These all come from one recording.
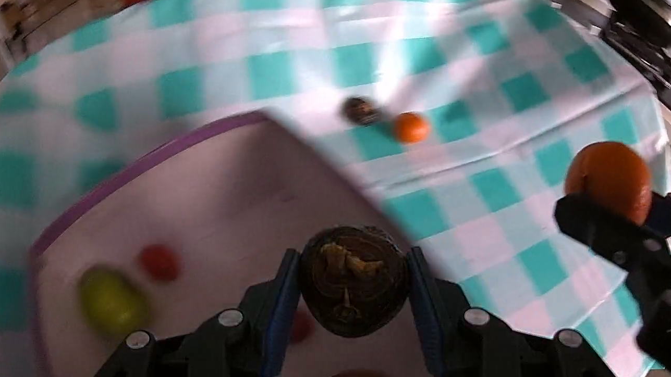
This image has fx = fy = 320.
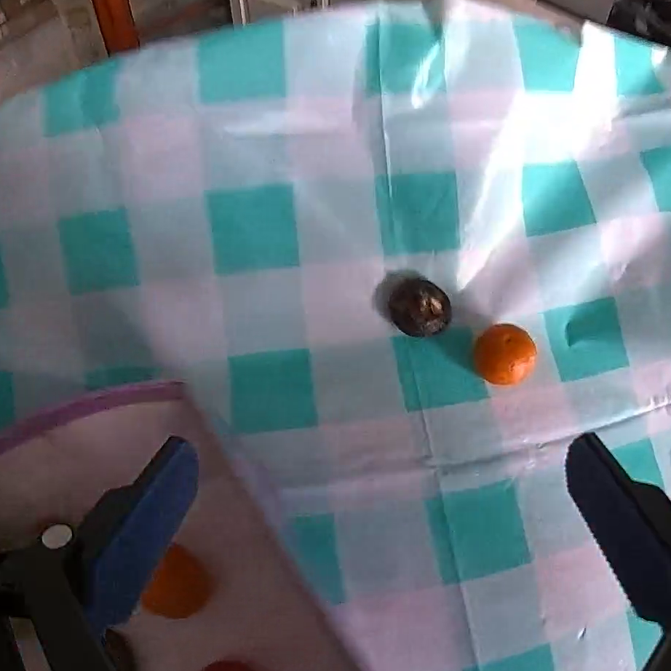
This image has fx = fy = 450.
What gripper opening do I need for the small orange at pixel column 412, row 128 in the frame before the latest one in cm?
4.8 cm
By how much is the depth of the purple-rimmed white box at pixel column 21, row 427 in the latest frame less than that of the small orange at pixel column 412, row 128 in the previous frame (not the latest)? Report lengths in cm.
23.7 cm
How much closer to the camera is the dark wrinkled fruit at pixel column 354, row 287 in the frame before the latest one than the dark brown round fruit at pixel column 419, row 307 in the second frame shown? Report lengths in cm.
19.5 cm
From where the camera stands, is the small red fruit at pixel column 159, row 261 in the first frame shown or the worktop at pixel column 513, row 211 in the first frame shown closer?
The small red fruit
